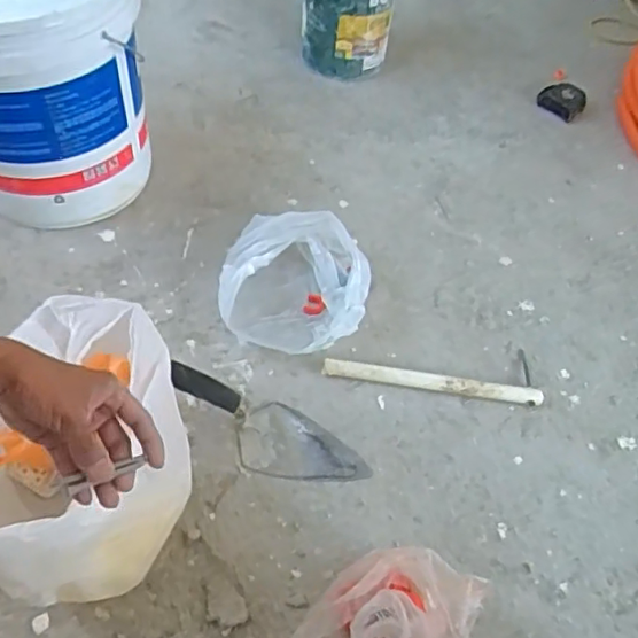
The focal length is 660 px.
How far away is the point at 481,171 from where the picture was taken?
1.13 meters

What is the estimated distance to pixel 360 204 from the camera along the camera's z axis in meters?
1.06

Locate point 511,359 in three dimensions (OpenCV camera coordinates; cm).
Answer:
(25.7, 5.4, 88.5)

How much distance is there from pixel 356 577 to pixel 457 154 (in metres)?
0.78

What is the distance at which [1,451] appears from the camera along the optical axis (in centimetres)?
66.3

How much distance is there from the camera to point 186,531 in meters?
0.72

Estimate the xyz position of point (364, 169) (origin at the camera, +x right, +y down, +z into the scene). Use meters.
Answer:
(0.076, -0.252, 1.115)

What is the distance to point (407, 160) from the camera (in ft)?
3.72

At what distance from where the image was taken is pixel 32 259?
3.132 feet

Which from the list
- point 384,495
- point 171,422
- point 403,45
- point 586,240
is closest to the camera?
point 171,422

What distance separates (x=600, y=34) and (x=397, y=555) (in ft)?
4.15

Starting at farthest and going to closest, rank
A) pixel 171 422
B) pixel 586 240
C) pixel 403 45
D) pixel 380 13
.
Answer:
1. pixel 403 45
2. pixel 380 13
3. pixel 586 240
4. pixel 171 422

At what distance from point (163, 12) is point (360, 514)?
1155 mm

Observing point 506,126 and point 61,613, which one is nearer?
point 61,613

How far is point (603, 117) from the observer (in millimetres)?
1231

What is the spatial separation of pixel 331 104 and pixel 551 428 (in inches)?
28.50

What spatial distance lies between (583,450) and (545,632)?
227 millimetres

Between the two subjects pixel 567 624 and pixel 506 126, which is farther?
pixel 506 126

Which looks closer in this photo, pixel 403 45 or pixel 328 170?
pixel 328 170

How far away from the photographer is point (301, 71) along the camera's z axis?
4.226ft

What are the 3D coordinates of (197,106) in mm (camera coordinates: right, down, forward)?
(-213, -374, 1161)

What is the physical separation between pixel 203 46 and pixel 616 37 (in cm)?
87.1

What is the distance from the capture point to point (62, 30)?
0.73 metres
